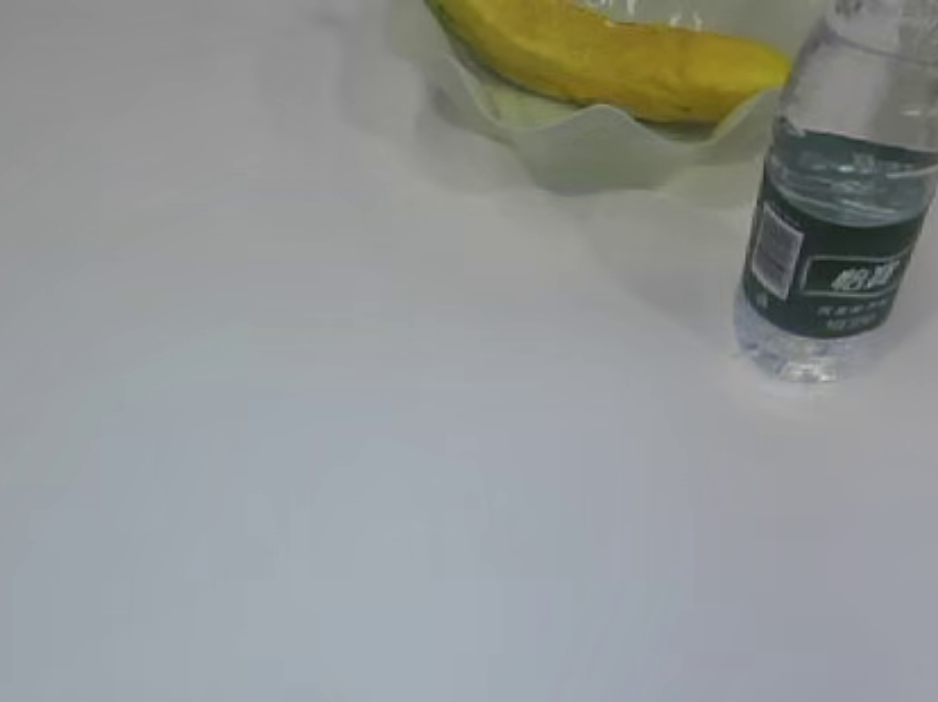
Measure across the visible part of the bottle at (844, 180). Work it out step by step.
Actual size ≈ 5.9 cm
Edge pixels: (767, 155), (930, 209)
Size in pixels = sqrt((930 - 767)^2 + (209 - 155)^2) = 172 px
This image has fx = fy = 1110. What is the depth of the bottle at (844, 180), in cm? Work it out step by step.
Depth = focal length * actual size / size in pixels = 1110 * 5.9 / 172 = 38.1 cm
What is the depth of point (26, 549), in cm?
40.0
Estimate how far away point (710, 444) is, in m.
0.43
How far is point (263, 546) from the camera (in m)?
0.40
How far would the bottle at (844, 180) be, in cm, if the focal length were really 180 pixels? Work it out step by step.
Depth = focal length * actual size / size in pixels = 180 * 5.9 / 172 = 6.2 cm
